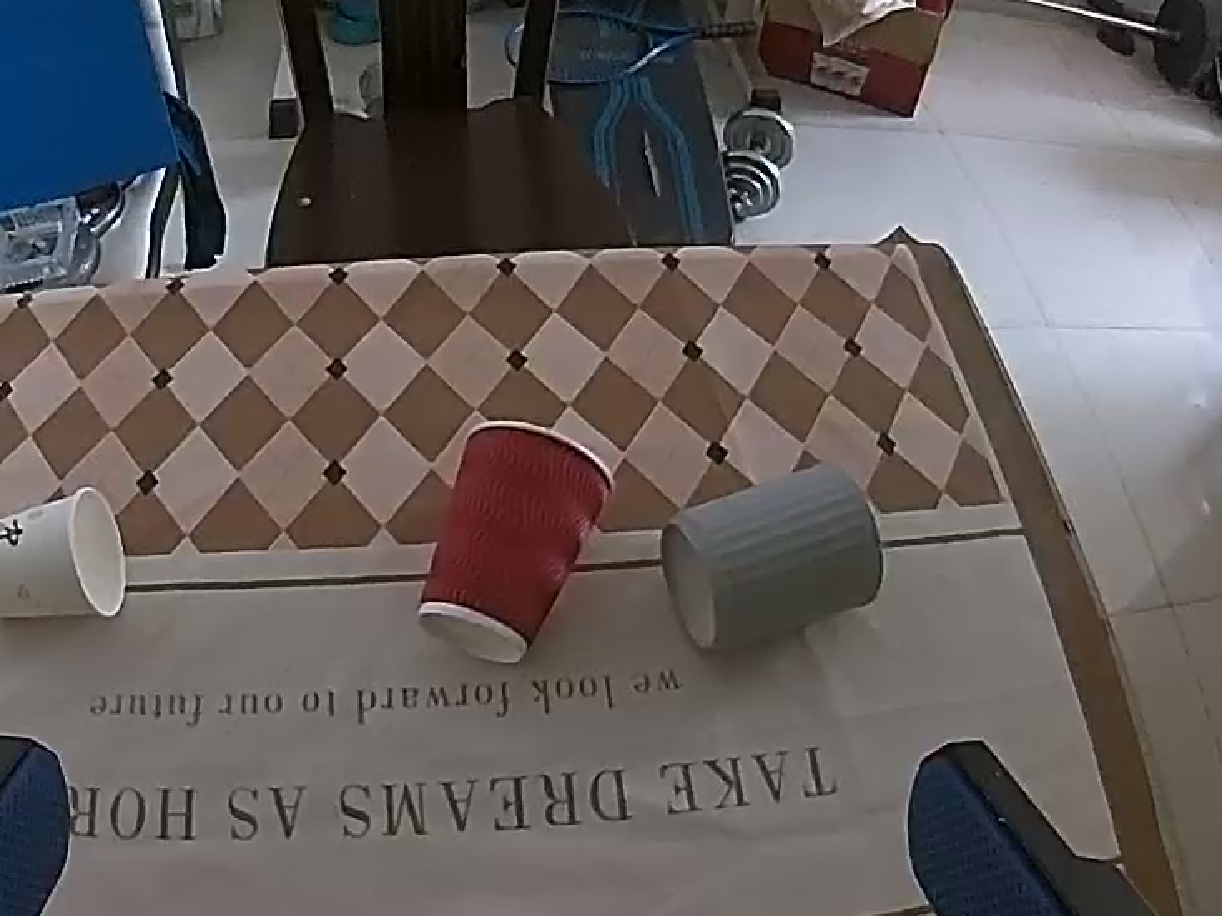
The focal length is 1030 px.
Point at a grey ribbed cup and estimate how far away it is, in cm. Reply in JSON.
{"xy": [765, 561], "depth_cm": 50.8}
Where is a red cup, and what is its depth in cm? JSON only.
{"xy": [526, 501], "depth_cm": 53.3}
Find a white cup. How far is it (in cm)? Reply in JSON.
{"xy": [55, 561], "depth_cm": 51.9}
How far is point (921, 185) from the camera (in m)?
1.898
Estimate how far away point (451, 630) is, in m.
0.537
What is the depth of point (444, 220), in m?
1.235
